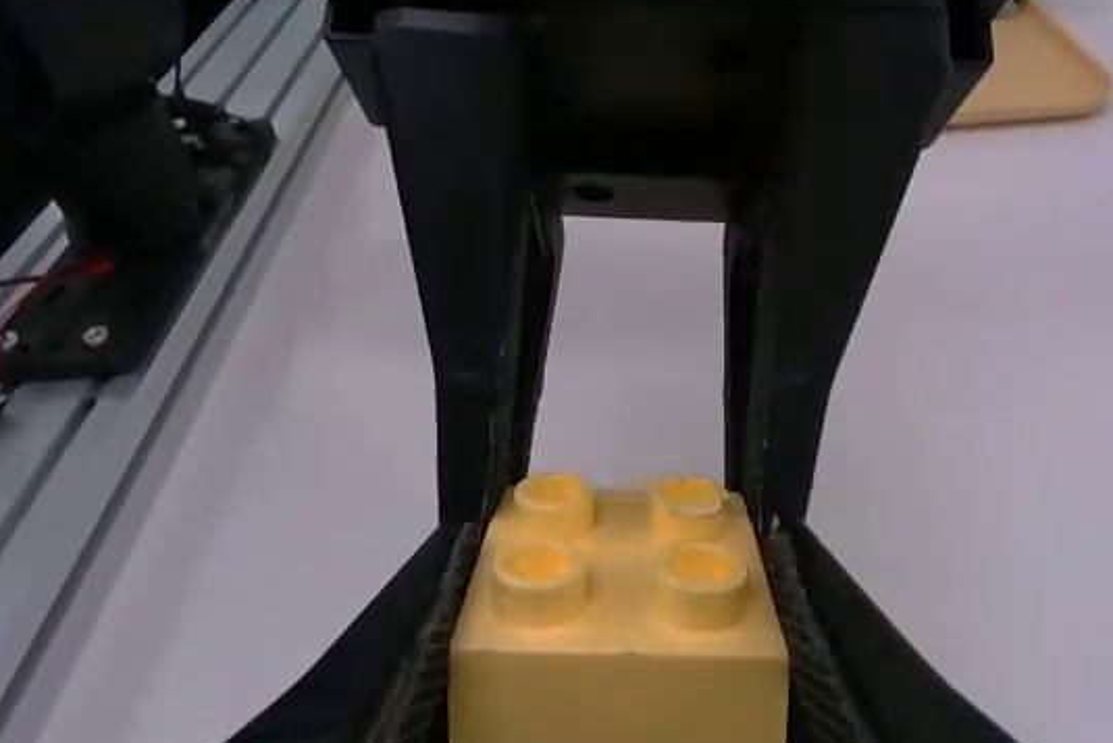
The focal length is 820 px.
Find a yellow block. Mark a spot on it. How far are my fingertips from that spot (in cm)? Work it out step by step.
Where the fingertips would meet: pixel (622, 565), depth ≈ 9.5 cm
Yellow block: pixel (620, 631), depth ≈ 7.6 cm
Ahead = object depth - fingertip depth = 7.6 - 9.5 = -1.9 cm
Right of the fingertips ≈ 0.0 cm
Down from the fingertips ≈ -0.1 cm
Distance = √(ahead² + right² + down²) = √((-1.9)² + 0.0² + (-0.1)²) = 1.9 cm
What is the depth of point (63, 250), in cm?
39.9
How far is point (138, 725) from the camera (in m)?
0.267
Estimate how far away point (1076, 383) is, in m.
0.338
